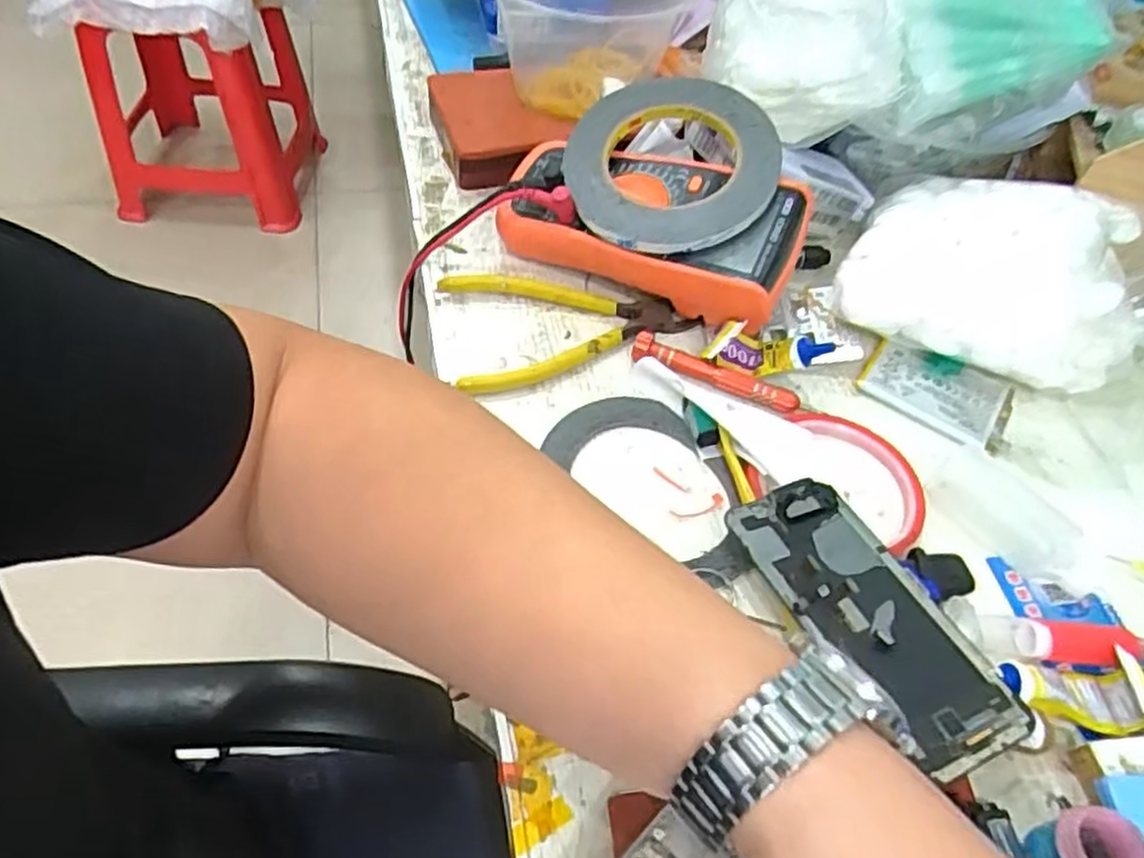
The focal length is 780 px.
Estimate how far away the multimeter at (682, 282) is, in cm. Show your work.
Edge pixels: (497, 209), (794, 272)
Real span ≈ 18.5 cm
Span in the image = √((794 - 497)² + (272 - 209)²) = 304 px
Distance from the camera = focal length × real span / span in the image = 780 × 18.5 / 304 = 47.5 cm
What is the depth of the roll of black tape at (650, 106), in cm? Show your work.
Edge pixels: (561, 166), (781, 166)
Real span ≈ 13.1 cm
Span in the image = 781 - 561 = 220 px
Distance from the camera = focal length × real span / span in the image = 780 × 13.1 / 220 = 46.4 cm
